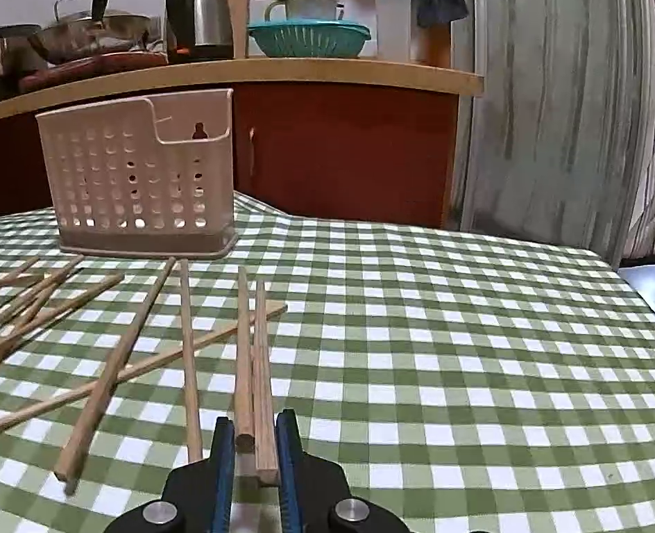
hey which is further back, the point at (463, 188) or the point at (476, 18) the point at (463, 188)
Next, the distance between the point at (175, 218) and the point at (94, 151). approx. 3.8 inches
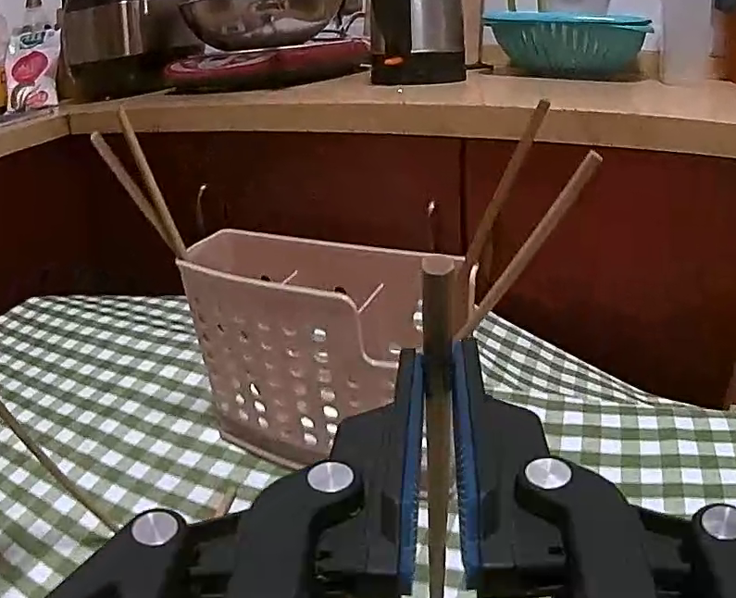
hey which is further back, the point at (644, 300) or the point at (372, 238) the point at (372, 238)
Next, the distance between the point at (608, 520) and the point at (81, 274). approx. 42.6 inches
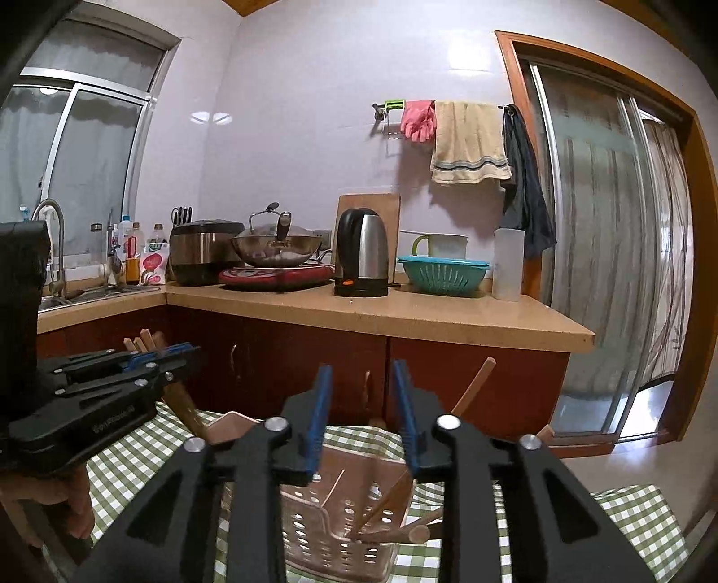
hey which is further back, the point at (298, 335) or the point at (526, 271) the point at (526, 271)
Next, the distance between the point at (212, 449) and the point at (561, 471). approx. 4.1 inches
